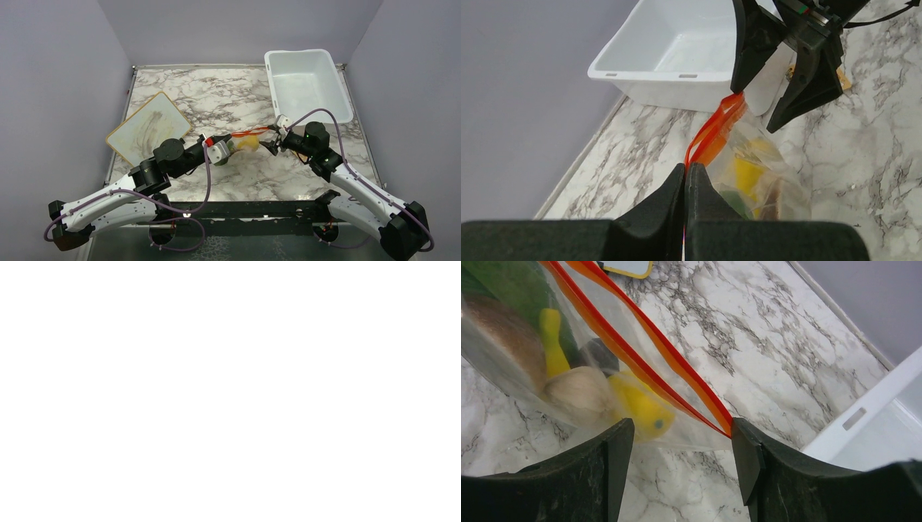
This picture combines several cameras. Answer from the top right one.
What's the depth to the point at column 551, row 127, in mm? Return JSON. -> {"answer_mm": 707}
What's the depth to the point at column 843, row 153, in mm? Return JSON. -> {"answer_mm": 420}
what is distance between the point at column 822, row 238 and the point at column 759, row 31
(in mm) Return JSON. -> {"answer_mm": 284}
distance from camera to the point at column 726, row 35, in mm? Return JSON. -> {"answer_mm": 731}
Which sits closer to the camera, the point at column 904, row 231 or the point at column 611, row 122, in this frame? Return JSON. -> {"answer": "point at column 904, row 231"}
